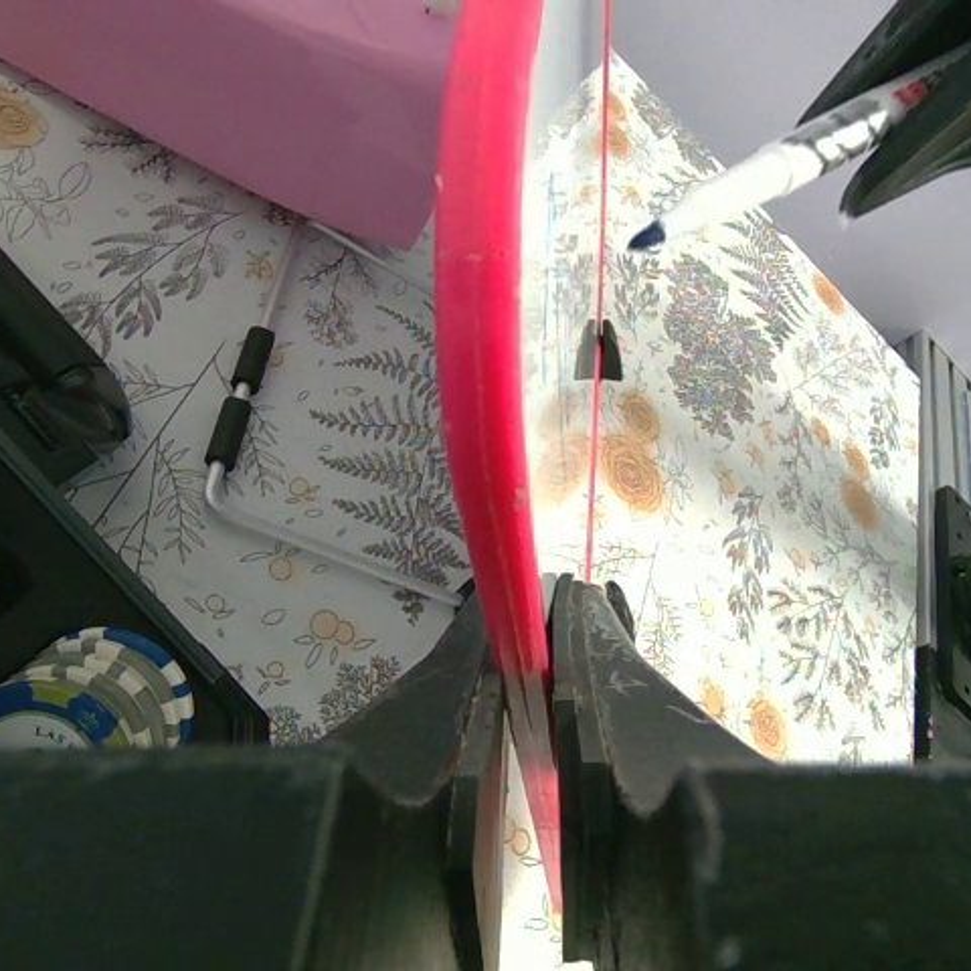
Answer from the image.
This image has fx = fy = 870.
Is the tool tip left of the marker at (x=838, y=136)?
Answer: Yes
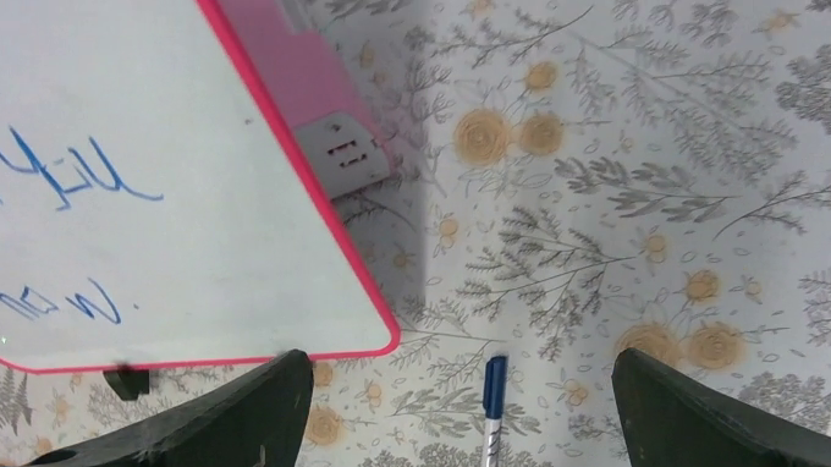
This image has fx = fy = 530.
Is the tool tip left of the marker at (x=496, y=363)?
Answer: Yes
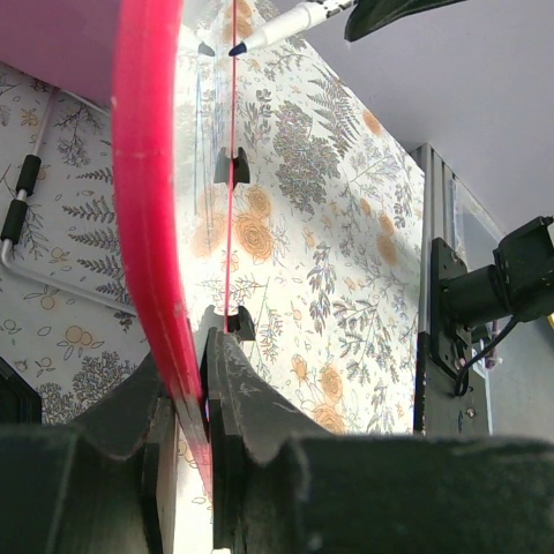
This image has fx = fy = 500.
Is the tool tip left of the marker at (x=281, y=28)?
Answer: Yes
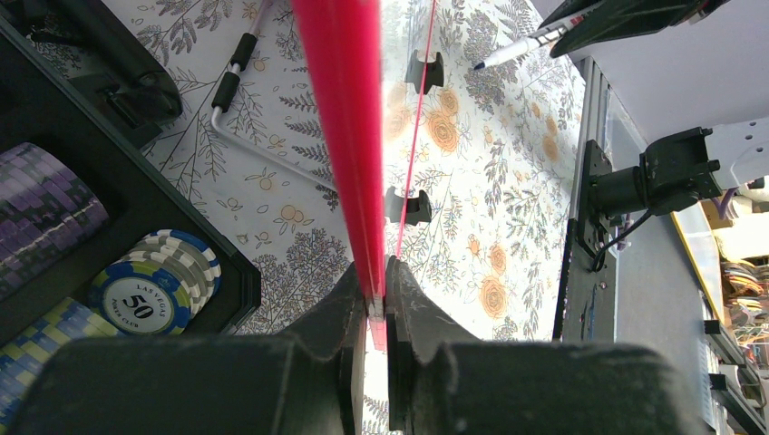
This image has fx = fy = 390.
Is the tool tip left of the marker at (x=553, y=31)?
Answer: Yes
